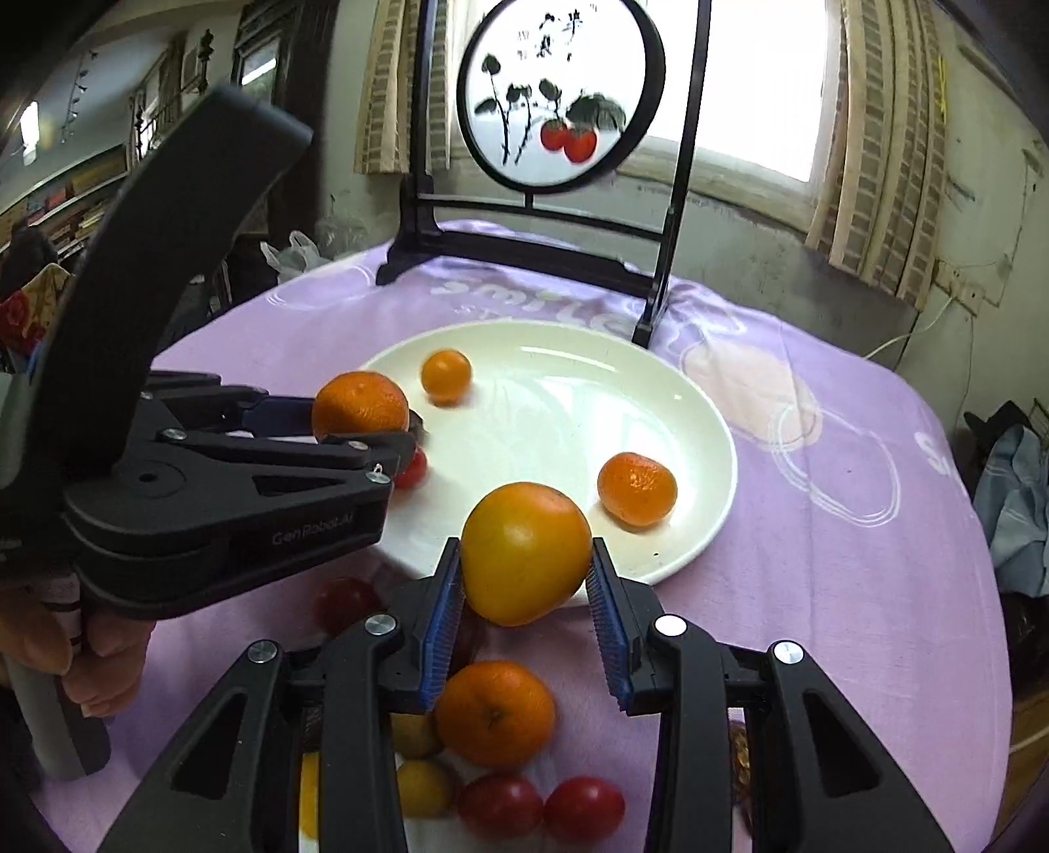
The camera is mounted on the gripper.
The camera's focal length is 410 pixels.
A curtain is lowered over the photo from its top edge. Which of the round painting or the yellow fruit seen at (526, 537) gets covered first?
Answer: the round painting
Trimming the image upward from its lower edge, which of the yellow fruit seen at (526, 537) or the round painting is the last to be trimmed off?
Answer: the round painting
